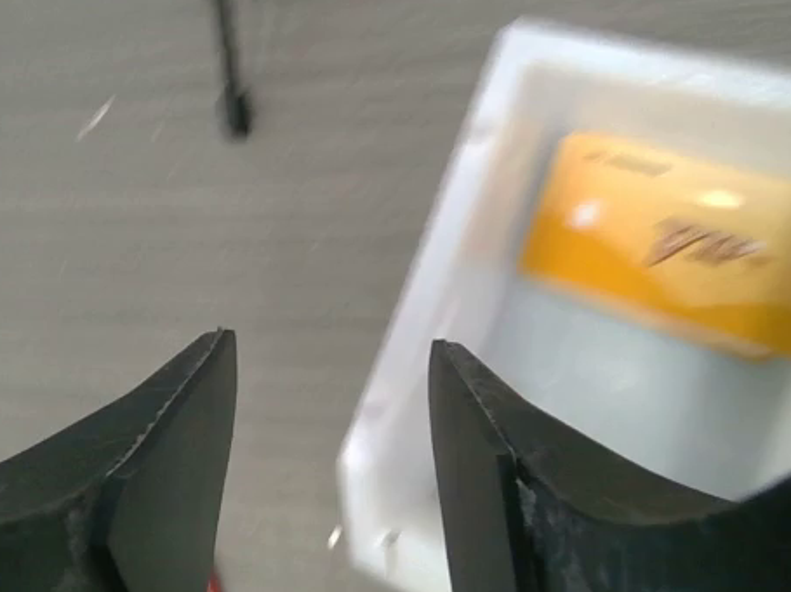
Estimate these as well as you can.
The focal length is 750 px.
Q1. Which way to the gold-orange card from the tool tip, left or right? Use a full sentence.
A1. Relative to my fingers, the gold-orange card is on my right.

Q2. How far does the arm still need to advance before the fingertips are even with the gold-orange card? Use a full sentence.
A2. The remaining forward travel before the fingers are even with the gold-orange card is 8 centimetres.

